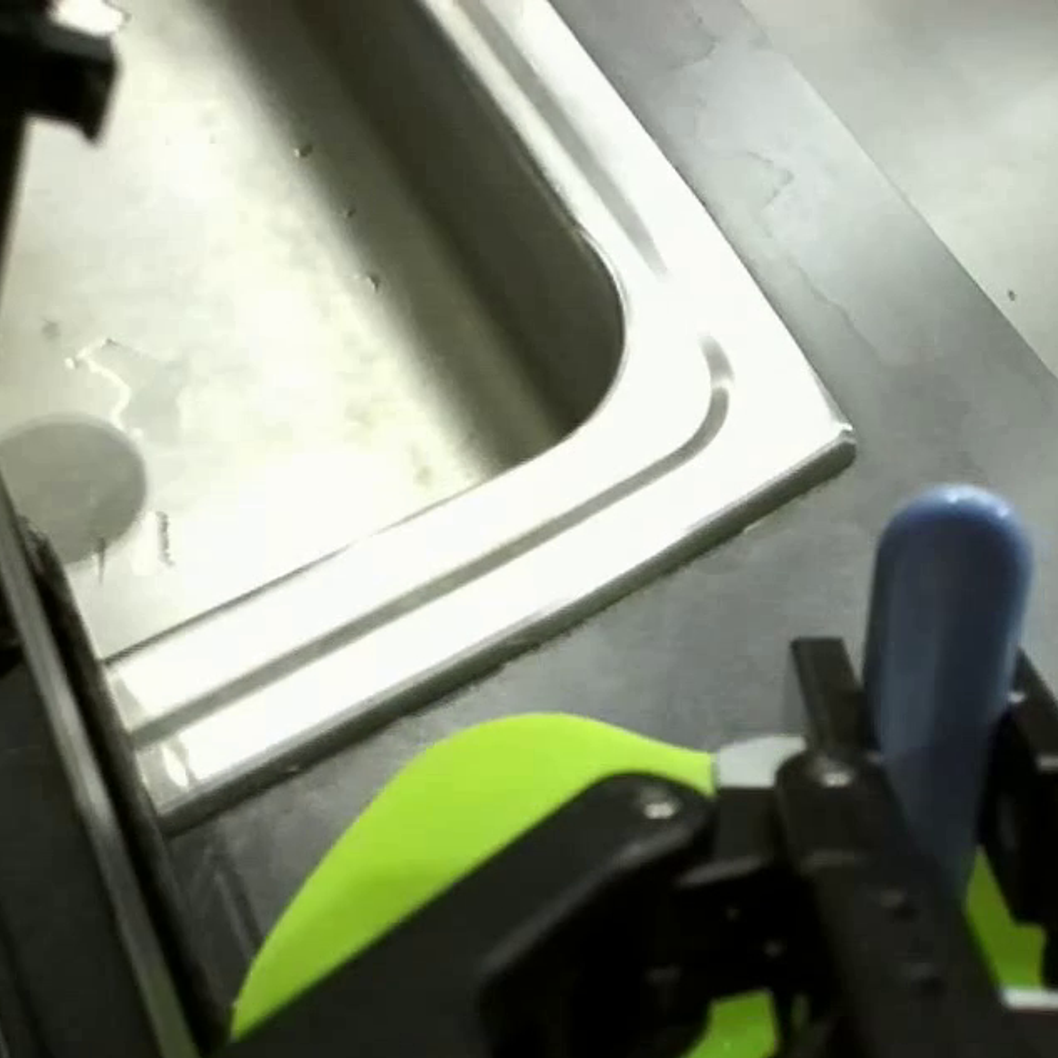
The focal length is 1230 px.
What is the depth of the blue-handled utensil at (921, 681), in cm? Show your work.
Real span ≈ 1.8 cm
Endpoints: (863, 673), (1012, 694)
Apparent span = sqrt((1012 - 863)^2 + (694 - 673)^2) = 150 px
Distance = focal length * real span / apparent span = 1230 * 1.8 / 150 = 14.8 cm
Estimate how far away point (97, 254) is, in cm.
49.3
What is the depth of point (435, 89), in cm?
40.9
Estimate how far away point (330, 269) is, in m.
0.49
